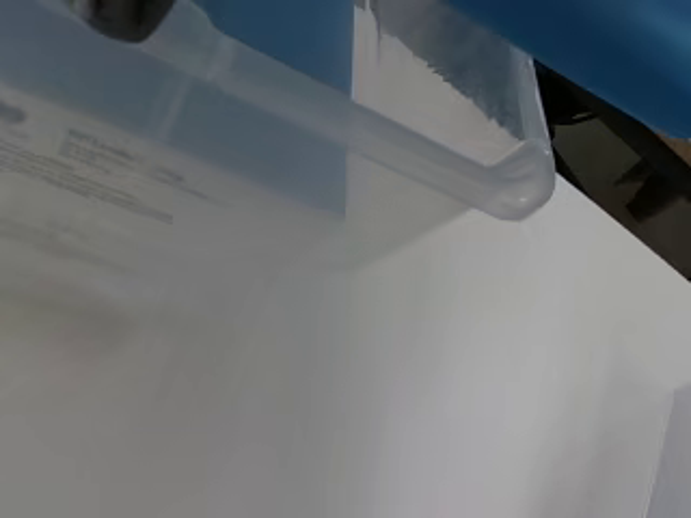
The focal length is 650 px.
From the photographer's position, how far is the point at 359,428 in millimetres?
346

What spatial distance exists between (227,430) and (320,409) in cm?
5.3

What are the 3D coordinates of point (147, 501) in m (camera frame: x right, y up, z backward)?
(-0.082, -0.100, -0.271)

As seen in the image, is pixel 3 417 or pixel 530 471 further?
pixel 530 471

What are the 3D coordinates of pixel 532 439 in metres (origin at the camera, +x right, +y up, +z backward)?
(0.115, -0.114, -0.414)

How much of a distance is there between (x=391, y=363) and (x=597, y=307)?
220 mm

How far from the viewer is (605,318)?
20.33 inches

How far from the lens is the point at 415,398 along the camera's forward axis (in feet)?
1.238

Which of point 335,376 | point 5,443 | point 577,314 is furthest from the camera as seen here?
point 577,314

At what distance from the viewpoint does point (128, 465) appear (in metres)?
0.272

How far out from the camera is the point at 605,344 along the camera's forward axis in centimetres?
50.0

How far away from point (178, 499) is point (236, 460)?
0.104ft

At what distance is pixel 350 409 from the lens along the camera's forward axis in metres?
0.348

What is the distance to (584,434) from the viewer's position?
441 millimetres

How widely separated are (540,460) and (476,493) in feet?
0.201

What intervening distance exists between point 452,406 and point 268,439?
0.413ft

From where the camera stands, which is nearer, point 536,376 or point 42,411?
point 42,411

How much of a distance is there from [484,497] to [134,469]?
0.200 metres

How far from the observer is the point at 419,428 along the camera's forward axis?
0.370 m

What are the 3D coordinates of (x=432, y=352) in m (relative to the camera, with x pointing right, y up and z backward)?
(0.052, -0.058, -0.401)

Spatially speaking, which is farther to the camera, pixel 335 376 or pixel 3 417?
pixel 335 376

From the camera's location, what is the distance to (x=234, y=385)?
31.5cm

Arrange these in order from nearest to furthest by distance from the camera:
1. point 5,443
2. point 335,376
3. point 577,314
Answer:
point 5,443 → point 335,376 → point 577,314
